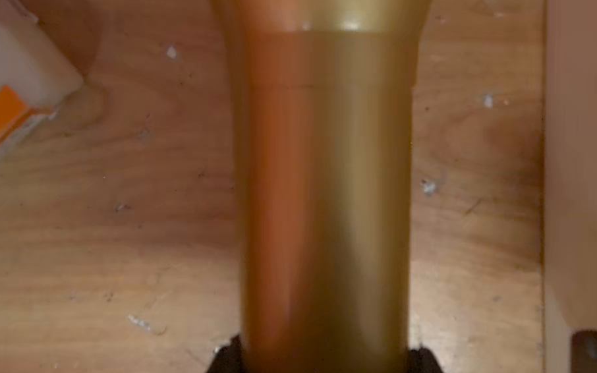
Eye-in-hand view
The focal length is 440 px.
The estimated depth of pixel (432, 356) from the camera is 86 millimeters.
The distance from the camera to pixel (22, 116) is 101 millimeters.
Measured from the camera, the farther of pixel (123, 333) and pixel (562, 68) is pixel (123, 333).
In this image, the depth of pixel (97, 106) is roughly 118 millimeters.
